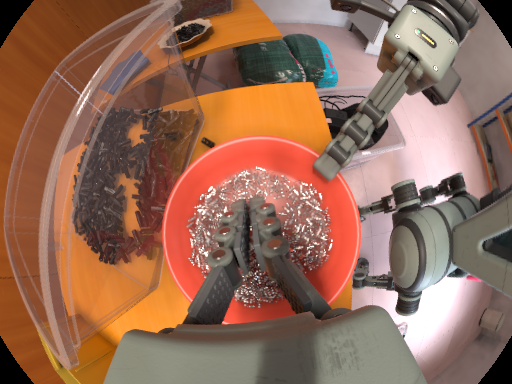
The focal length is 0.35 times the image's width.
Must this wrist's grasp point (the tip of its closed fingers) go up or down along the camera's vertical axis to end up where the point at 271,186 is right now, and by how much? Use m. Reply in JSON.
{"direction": "up", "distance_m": 0.028}

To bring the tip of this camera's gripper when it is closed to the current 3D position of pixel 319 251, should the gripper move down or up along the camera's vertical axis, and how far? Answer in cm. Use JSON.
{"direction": "down", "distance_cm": 4.1}

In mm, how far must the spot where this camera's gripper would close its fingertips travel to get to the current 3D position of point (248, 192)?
44

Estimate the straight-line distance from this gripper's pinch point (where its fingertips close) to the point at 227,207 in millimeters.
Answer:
49

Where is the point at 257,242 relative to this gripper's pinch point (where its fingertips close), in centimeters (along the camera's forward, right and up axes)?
(-5.3, 0.6, -0.6)

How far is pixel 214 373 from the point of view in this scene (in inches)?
0.93

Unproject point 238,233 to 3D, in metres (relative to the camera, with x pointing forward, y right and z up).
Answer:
(0.108, -0.011, -0.026)

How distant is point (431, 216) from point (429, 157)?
1.02 m

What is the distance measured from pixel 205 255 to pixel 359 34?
7.652ft

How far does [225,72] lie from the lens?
1089 mm

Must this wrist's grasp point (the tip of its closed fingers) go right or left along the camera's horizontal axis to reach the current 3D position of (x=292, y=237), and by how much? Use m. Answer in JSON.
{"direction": "right", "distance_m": 0.043}

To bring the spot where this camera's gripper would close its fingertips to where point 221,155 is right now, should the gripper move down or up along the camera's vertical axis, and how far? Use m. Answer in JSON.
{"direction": "up", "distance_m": 0.060}

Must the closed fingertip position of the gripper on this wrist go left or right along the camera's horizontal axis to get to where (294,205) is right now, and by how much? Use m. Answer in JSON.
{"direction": "right", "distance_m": 0.045}

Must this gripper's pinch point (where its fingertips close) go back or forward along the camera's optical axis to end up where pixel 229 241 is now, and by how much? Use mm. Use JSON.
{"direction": "back", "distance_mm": 46}

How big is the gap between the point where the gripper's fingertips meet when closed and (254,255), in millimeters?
51

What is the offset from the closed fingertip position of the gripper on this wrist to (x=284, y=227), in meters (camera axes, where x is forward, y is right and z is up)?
(0.032, 0.034, -0.015)

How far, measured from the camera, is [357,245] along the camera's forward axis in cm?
14.8

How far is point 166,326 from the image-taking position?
0.17 metres

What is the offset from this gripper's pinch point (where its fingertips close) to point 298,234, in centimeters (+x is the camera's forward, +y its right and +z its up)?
(2.9, 4.9, -2.3)

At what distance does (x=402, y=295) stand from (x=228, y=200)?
2.031ft
